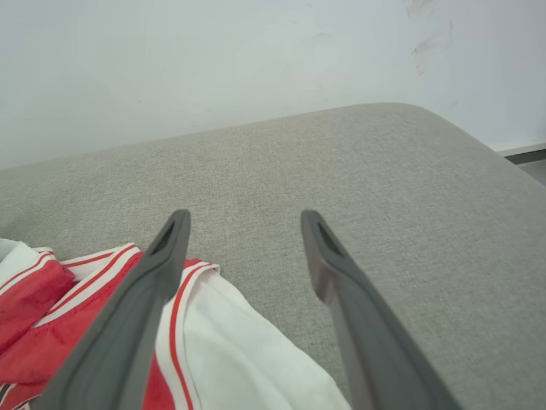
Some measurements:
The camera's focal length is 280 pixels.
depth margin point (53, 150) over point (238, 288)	32.0 centimeters.
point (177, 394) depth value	14.2 centimeters.
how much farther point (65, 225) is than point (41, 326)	8.9 centimeters.
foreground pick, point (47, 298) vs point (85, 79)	Point (47, 298).
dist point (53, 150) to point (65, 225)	38.7 centimeters.
